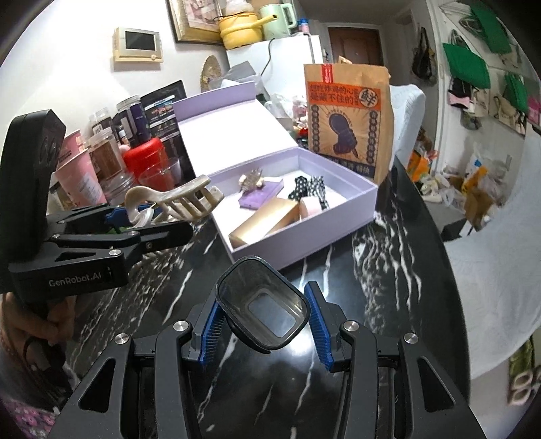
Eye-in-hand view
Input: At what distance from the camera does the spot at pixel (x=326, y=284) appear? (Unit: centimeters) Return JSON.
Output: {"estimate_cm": 23.0}
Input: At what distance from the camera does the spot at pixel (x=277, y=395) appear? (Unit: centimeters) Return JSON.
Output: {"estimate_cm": 14.6}
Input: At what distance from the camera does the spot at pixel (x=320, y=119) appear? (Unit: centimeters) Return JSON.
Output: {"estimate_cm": 34.5}
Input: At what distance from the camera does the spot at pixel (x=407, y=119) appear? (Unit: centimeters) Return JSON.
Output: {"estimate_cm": 42.9}
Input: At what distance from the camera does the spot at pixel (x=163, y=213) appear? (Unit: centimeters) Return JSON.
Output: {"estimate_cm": 15.6}
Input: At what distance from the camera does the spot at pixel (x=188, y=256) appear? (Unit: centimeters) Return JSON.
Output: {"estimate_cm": 30.8}
